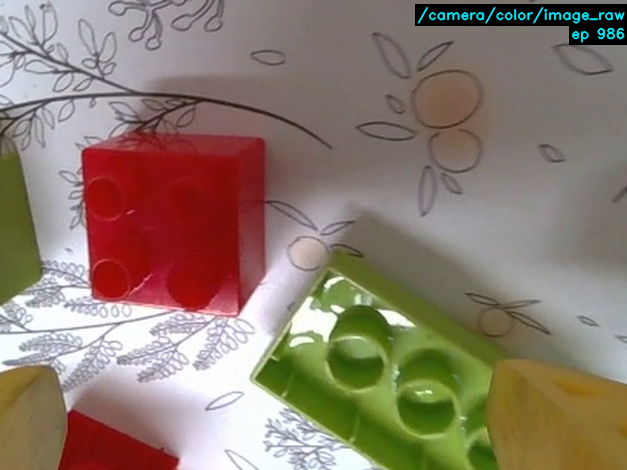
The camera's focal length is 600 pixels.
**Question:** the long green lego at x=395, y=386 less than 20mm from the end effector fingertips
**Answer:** No.

